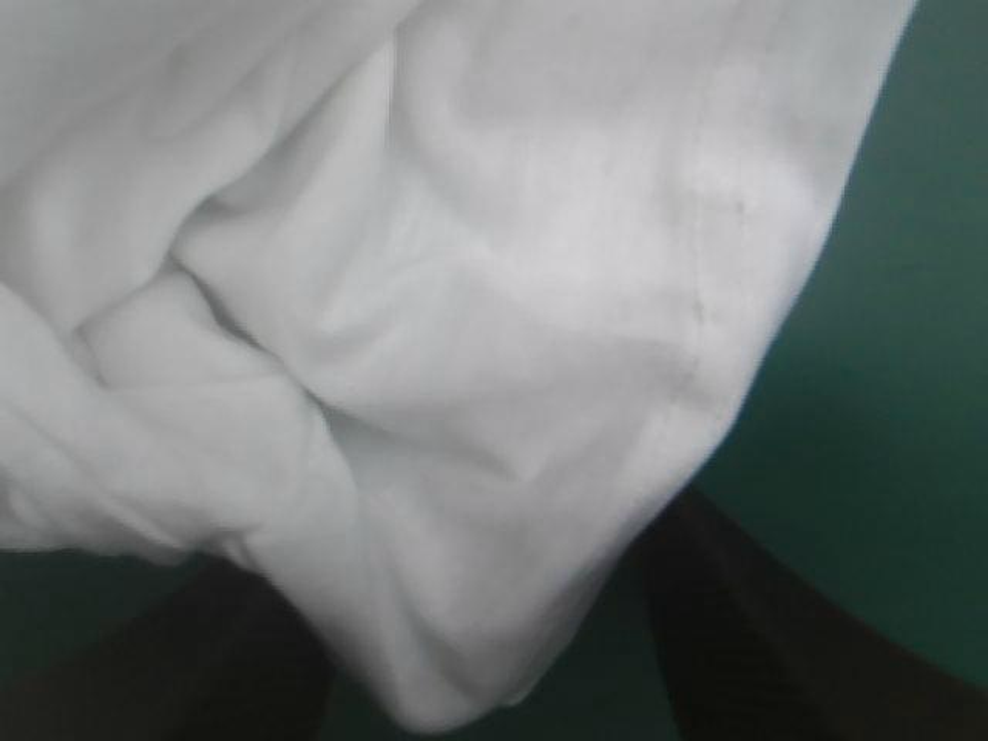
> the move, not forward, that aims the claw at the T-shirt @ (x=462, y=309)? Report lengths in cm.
0.5cm to the left, 4.3cm up
